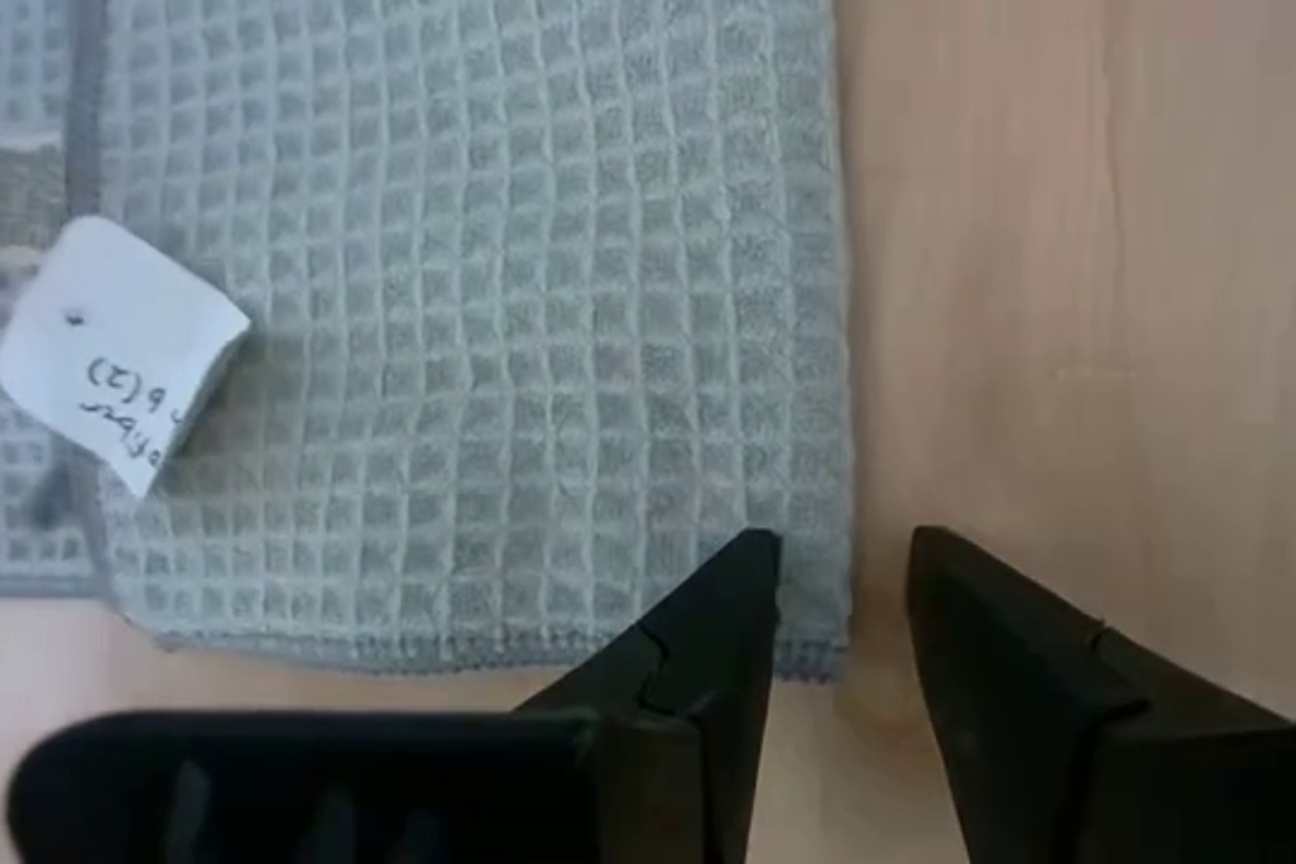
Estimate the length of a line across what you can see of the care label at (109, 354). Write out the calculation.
True span ≈ 3.4 cm
Edge pixels: (58, 433), (171, 260)
Apparent span = √((171 − 58)² + (433 − 260)²) = 207 px
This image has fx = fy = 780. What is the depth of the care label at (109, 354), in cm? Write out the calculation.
Distance = focal length × true span / apparent span = 780 × 3.4 / 207 = 12.8 cm
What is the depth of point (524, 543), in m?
0.116
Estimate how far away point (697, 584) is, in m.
0.087
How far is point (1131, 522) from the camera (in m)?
0.106
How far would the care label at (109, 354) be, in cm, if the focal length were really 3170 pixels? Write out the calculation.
Distance = focal length × true span / apparent span = 3170 × 3.4 / 207 = 52.1 cm
